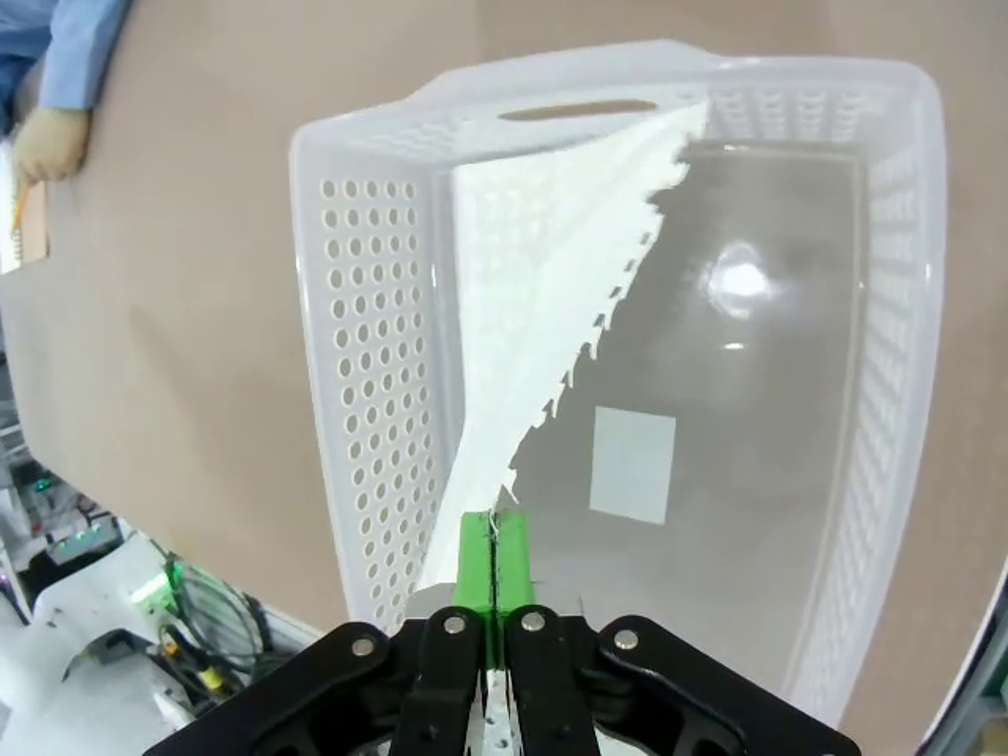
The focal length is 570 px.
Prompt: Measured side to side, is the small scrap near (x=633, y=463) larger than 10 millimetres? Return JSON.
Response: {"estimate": true}

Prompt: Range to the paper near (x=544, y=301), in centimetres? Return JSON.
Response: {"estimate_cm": 24.2}

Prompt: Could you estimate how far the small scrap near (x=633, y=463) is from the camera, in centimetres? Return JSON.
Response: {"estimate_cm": 24.3}

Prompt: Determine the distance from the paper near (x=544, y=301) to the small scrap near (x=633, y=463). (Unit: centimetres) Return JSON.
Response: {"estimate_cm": 8.0}

